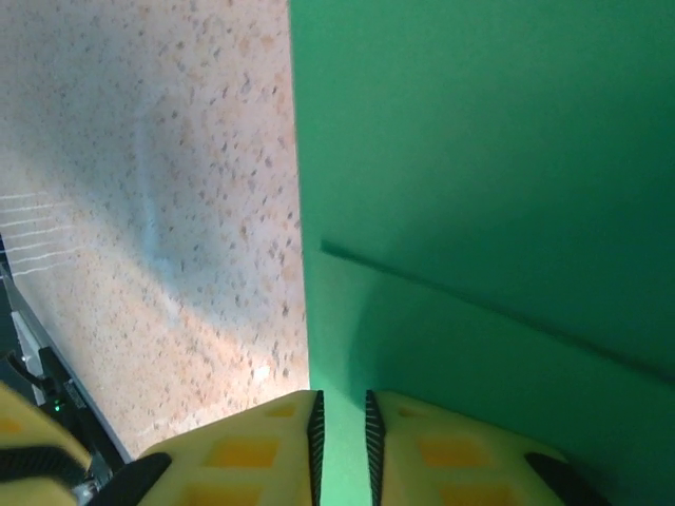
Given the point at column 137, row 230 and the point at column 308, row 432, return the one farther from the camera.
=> The point at column 137, row 230.
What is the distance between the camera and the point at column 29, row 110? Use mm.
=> ~254 millimetres.
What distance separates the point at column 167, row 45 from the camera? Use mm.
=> ~123 millimetres.
